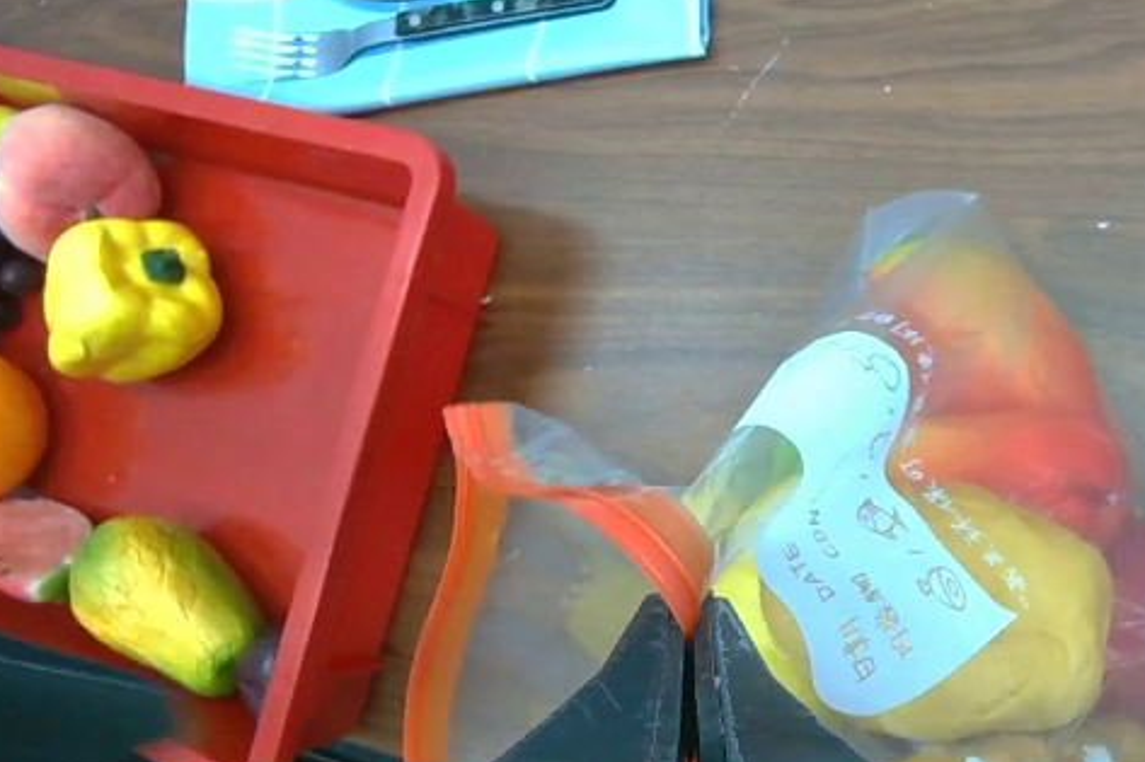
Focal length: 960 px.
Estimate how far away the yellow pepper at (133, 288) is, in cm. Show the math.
True size ≈ 8.3 cm
Endpoints: (133, 221), (133, 383)
Size in pixels = 383 - 221 = 162 px
Distance from the camera = focal length * true size / size in pixels = 960 * 8.3 / 162 = 49.2 cm
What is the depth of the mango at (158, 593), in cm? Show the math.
True size ≈ 9.7 cm
Endpoints: (78, 549), (249, 643)
Size in pixels = sqrt((249 - 78)^2 + (643 - 549)^2) = 195 px
Distance from the camera = focal length * true size / size in pixels = 960 * 9.7 / 195 = 47.8 cm
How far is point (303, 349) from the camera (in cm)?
49.2
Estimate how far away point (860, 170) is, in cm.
39.9
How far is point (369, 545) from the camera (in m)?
0.425
